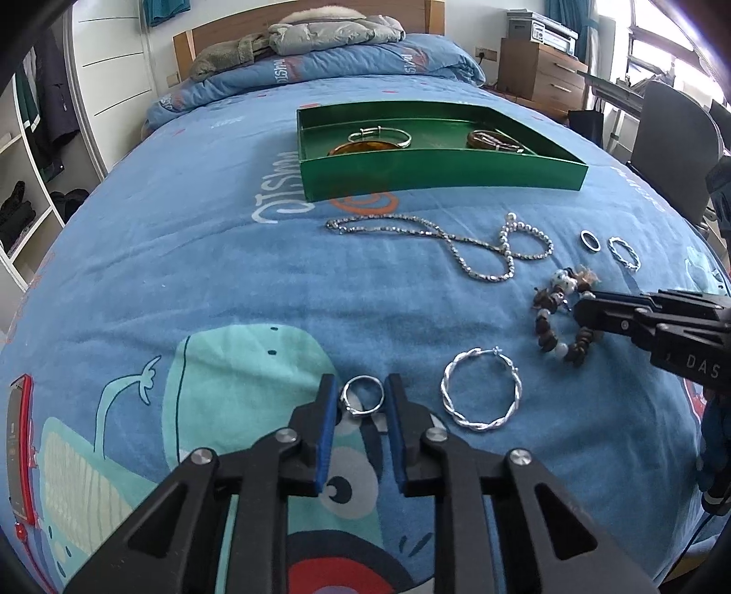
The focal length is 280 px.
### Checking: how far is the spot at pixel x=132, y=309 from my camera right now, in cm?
approximately 14.9 cm

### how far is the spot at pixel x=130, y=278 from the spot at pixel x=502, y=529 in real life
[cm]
approximately 26.7 cm

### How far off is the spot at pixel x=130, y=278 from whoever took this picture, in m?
approximately 0.168 m

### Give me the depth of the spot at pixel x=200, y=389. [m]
approximately 0.118 m

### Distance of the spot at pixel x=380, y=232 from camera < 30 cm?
yes

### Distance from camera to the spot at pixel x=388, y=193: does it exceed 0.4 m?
no

